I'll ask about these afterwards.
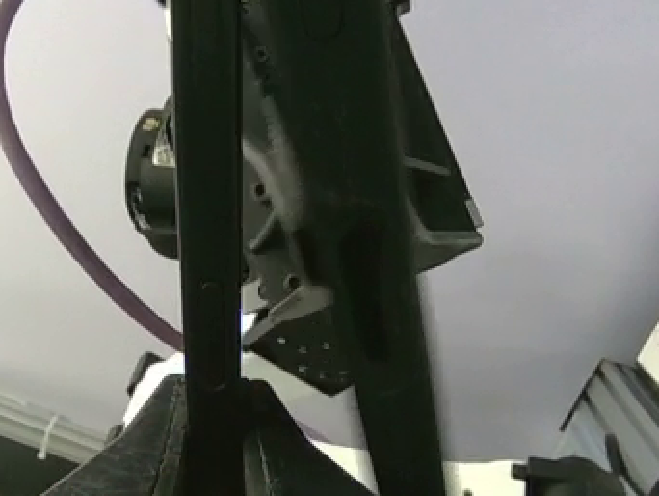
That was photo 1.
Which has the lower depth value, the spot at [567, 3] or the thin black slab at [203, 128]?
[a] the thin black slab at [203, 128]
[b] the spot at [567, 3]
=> a
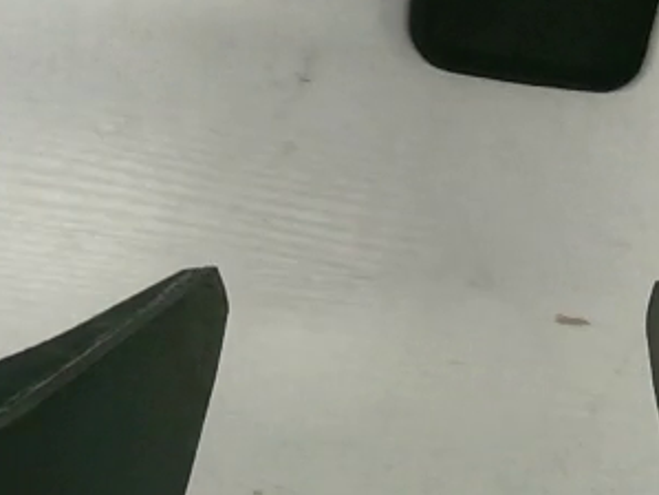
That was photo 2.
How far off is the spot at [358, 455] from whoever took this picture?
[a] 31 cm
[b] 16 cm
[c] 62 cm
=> a
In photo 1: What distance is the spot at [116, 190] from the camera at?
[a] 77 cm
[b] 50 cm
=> a
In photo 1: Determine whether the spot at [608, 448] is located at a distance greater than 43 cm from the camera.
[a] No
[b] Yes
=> b
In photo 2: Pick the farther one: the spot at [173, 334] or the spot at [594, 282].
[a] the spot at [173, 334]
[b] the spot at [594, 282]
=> b
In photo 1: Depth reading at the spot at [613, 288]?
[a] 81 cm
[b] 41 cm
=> a
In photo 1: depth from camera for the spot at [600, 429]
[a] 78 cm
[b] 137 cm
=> a
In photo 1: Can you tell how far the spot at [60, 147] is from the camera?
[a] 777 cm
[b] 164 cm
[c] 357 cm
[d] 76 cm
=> d
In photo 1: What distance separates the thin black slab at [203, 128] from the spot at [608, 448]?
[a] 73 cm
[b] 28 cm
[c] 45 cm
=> a
